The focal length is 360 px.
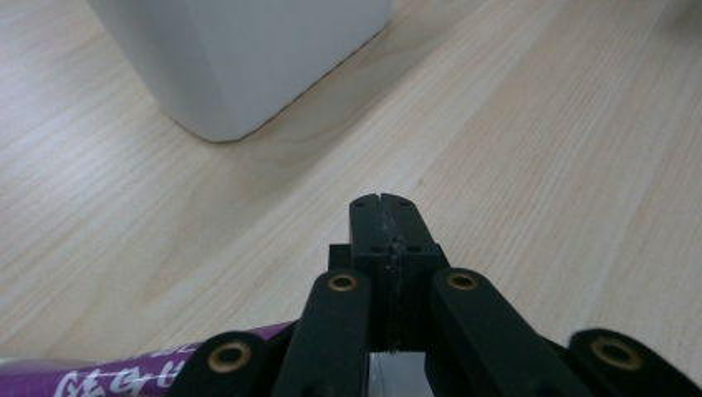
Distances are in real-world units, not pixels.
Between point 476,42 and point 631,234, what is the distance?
0.441ft

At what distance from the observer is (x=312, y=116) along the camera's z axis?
0.611 feet

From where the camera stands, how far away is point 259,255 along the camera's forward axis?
0.480 ft

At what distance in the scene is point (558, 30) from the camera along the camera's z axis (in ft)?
0.715

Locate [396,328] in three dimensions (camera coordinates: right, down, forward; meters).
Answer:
(0.010, 0.029, 0.080)

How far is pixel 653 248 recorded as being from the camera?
14.3 cm

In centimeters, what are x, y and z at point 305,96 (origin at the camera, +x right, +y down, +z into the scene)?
(-2.5, -5.5, 19.4)

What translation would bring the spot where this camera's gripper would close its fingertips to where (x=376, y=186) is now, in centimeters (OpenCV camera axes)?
(0.2, -1.3, 4.9)

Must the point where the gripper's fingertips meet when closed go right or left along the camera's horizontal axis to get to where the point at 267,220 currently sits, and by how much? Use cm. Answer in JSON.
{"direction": "left", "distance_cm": 4.6}

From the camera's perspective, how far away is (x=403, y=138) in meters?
0.177

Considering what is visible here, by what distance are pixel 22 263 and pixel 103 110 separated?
0.291 feet

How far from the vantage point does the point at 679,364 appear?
12.1cm

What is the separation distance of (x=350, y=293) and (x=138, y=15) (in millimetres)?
119

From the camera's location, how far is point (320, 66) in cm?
18.8

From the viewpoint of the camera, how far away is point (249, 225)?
0.504 feet

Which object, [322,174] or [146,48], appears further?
[322,174]

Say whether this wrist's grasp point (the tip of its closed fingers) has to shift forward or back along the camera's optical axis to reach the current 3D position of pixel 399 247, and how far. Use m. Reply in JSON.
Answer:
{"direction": "back", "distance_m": 0.033}

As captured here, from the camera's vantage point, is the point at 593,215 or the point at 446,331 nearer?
the point at 446,331

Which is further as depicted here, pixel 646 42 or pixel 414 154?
pixel 646 42

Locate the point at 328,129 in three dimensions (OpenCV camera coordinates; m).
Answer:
(-0.011, -0.035, 0.181)

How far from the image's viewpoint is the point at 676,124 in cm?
17.6

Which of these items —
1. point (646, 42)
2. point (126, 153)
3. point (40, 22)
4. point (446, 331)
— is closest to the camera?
point (446, 331)

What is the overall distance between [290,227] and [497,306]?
103 mm

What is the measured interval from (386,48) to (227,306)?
0.166m

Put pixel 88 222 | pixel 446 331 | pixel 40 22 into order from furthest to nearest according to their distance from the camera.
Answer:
pixel 40 22, pixel 88 222, pixel 446 331

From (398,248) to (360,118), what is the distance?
117 millimetres

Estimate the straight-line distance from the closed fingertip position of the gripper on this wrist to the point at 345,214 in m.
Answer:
0.044
